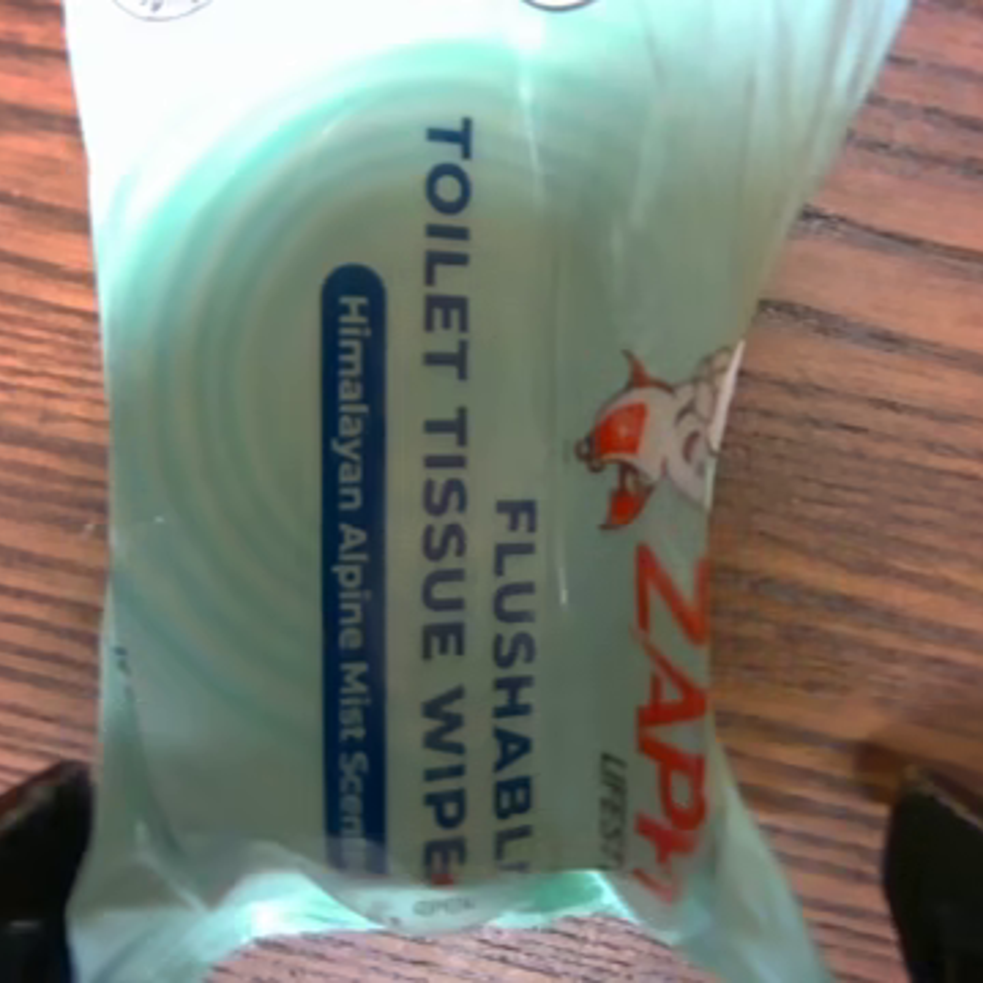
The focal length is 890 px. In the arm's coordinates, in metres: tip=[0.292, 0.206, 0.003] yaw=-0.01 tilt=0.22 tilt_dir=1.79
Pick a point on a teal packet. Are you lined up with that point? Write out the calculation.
Teal packet: pixel (446, 200)
Going straight down, the gripper lands at: (486, 813)
Error right in the picture ~ -0.003 m
Error up in the picture ~ 0.061 m
Picture right, in the arm's axes = (cos(yaw), sin(yaw)) = (cos(-0.01), sin(-0.01)) = (1.000, -0.010)
Picture up, in the arm's axes = (-sin(yaw), cos(yaw)) = (0.010, 1.000)
Move = error right * picture right + error up * picture up = -0.003 * (1.000, -0.010) + 0.061 * (0.010, 1.000) = (-0.002, 0.061) m
Goal = tip + move = (0.292, 0.206) + (-0.002, 0.061) = (0.290, 0.267) m
Length of the move = sqrt((-0.002)**2 + 0.061**2) = 0.061 m
Lined up (within 0.02 m)? 0.061 >= 0.02, so no
